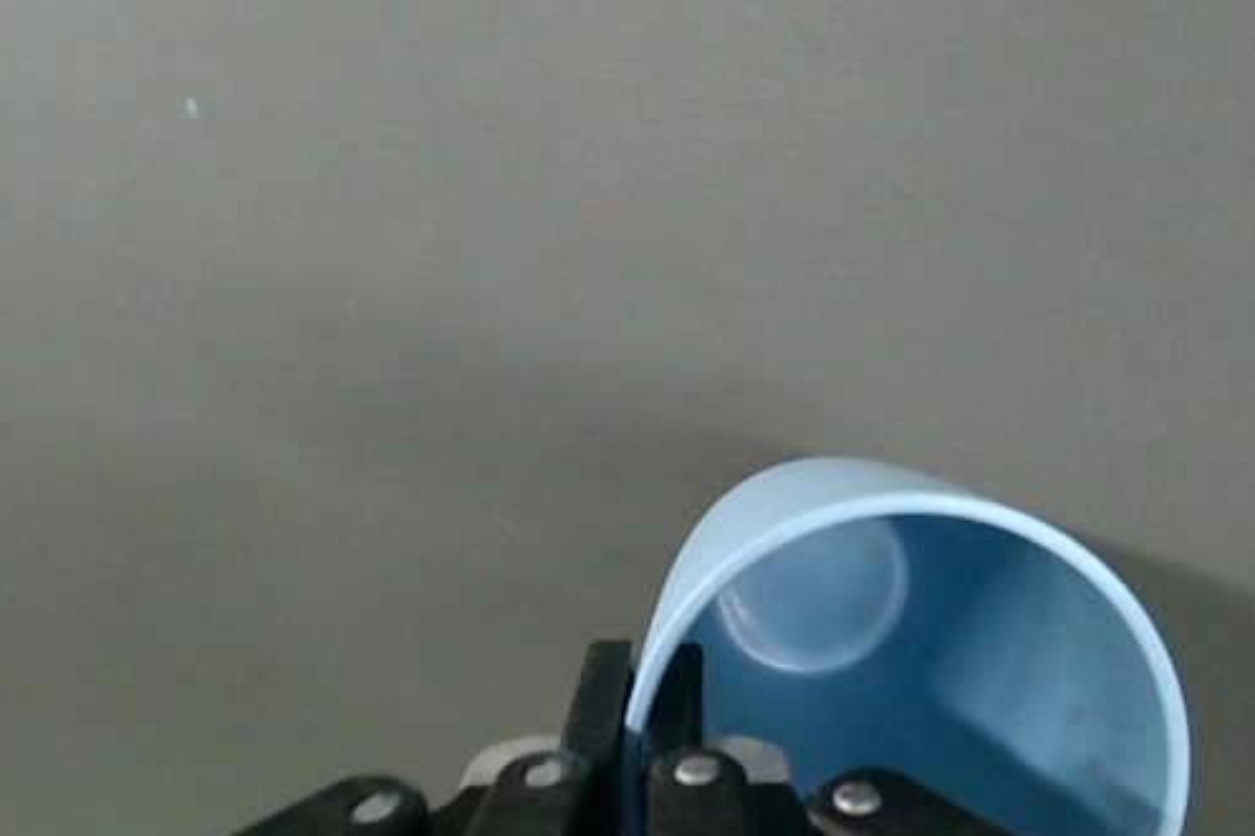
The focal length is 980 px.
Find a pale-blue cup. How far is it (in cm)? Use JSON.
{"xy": [981, 690], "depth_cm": 19.1}
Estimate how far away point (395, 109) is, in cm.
30.2
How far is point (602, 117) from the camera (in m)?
0.276
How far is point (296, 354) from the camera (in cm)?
32.6
